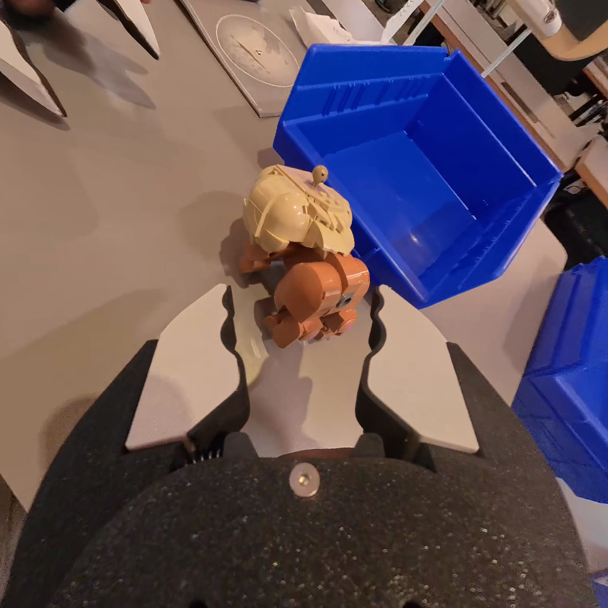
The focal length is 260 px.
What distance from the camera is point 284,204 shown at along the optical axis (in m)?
0.145

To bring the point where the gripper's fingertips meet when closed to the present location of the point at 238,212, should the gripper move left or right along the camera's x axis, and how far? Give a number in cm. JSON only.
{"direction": "left", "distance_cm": 5.9}

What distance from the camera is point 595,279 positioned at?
37.9cm

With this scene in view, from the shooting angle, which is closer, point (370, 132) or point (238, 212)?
point (238, 212)

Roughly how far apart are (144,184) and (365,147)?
0.917 ft

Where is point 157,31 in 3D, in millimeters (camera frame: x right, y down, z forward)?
(-155, -289, 270)

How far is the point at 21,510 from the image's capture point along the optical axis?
0.411 feet

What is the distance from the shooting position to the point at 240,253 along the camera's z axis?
8.62 inches

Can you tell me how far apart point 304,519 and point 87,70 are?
1.156 ft

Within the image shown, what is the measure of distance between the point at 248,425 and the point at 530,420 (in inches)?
15.08

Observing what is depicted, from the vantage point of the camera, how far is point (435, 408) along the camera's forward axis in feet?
0.221

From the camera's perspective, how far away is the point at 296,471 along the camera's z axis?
0.051 meters

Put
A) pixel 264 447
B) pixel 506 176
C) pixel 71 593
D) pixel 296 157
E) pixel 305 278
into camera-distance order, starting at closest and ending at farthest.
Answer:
pixel 71 593, pixel 305 278, pixel 264 447, pixel 296 157, pixel 506 176

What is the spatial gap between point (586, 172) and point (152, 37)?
1723mm

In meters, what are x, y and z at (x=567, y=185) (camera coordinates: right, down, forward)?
(1.486, -0.667, 1.438)

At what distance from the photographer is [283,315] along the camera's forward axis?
0.179 metres

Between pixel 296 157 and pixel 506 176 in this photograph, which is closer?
pixel 296 157

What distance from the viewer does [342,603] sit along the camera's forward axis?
0.037 metres

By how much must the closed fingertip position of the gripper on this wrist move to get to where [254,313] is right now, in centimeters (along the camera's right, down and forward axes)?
(-4.0, 1.7, 6.1)

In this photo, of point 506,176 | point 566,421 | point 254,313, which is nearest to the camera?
point 254,313

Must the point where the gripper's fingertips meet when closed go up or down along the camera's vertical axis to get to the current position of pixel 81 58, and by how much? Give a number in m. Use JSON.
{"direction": "up", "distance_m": 0.205}

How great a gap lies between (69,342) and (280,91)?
1.137ft

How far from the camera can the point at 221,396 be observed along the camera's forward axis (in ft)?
0.228

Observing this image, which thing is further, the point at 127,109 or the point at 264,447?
the point at 127,109

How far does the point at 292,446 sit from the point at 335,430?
0.037 metres

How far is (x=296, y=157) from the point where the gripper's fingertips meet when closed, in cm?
14.9

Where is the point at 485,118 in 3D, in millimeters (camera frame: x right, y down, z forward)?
(241, -246, 338)
